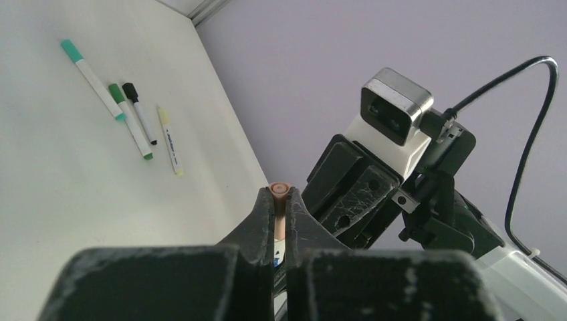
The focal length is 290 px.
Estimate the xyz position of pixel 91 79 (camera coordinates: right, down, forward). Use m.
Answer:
(-0.262, -0.111, 0.387)

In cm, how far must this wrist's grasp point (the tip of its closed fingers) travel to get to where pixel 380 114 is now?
9.9

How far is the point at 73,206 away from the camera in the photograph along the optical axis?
303 mm

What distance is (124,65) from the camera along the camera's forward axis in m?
0.46

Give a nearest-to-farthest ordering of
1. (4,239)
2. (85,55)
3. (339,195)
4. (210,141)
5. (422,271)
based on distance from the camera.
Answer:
(422,271) → (339,195) → (4,239) → (85,55) → (210,141)

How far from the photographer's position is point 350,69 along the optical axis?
671mm

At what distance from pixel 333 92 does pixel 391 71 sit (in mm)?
508

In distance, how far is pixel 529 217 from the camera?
1.918 feet

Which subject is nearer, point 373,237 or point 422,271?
point 422,271

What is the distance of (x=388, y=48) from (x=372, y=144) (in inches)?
20.10

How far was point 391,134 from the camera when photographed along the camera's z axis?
205mm

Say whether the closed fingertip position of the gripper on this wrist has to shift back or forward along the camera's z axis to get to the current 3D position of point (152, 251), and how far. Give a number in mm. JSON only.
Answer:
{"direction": "back", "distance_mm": 115}

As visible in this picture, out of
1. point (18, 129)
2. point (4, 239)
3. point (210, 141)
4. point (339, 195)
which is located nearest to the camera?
point (339, 195)

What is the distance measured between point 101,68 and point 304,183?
49.1cm

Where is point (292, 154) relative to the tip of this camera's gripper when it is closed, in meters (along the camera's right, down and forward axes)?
(0.021, -0.035, 0.590)

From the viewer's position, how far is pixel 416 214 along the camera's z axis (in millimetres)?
278

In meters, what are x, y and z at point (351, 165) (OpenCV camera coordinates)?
(0.048, 0.003, 0.206)

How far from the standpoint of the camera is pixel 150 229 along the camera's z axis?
1.218ft

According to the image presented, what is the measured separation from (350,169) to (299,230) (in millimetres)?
126

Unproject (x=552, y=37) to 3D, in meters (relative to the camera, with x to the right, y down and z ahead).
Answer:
(0.507, -0.234, 0.541)

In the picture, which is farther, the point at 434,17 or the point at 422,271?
the point at 434,17

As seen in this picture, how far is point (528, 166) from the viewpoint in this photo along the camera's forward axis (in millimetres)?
577

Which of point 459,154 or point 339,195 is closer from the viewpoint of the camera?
point 339,195

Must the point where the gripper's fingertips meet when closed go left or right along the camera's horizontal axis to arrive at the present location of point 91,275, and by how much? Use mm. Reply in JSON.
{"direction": "left", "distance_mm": 21}

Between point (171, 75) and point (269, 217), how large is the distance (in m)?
0.54

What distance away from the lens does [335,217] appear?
20.1 cm

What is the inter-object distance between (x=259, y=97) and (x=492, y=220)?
0.60 meters
